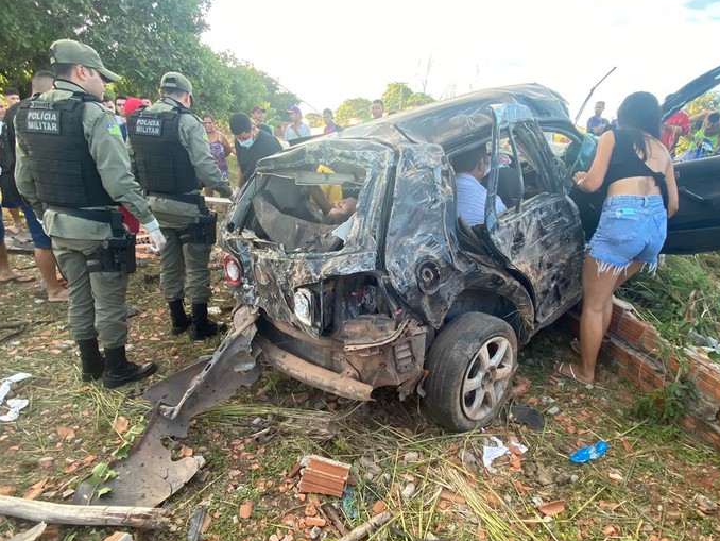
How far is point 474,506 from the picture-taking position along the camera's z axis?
236cm

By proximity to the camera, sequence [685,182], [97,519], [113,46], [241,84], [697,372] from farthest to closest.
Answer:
1. [241,84]
2. [113,46]
3. [685,182]
4. [697,372]
5. [97,519]

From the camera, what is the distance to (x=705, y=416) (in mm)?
2699

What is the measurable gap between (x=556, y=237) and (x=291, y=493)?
235cm

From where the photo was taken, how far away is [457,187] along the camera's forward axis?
2927mm

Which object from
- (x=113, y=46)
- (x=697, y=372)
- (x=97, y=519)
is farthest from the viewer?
(x=113, y=46)

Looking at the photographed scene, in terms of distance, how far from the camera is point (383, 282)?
2376mm

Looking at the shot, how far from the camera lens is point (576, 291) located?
343 cm

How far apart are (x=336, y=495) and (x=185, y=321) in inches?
98.1

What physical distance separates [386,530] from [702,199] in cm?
327

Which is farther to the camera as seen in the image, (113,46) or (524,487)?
(113,46)

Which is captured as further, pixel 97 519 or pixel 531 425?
pixel 531 425

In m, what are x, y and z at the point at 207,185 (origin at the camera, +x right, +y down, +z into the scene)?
(-1.20, -0.66, 3.96)

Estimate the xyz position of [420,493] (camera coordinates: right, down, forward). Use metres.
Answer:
(0.32, 1.19, 2.45)

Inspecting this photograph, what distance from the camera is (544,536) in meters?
2.19

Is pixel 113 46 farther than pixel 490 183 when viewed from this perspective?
Yes

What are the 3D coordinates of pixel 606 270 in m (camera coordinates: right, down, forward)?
(1.64, 0.01, 3.11)

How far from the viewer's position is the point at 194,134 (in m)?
3.91

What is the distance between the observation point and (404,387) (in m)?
2.61

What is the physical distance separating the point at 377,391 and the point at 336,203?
1275mm

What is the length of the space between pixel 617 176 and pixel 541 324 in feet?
3.46

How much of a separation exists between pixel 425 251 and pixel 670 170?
1.80 metres

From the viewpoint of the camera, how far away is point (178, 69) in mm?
13429
